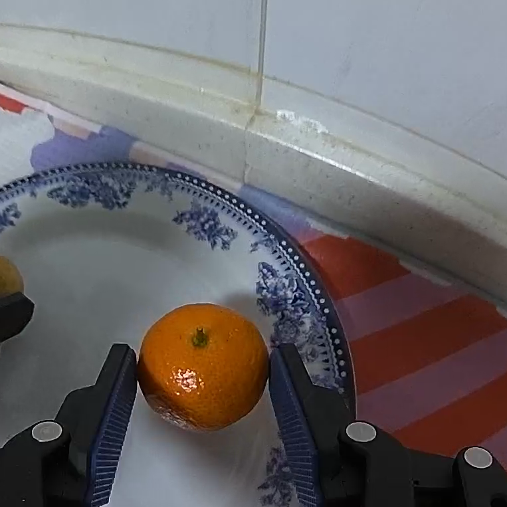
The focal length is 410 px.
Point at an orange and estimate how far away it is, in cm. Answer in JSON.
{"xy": [202, 361], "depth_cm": 10.5}
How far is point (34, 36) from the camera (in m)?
0.208
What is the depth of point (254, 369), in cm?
10.7
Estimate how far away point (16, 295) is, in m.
0.145
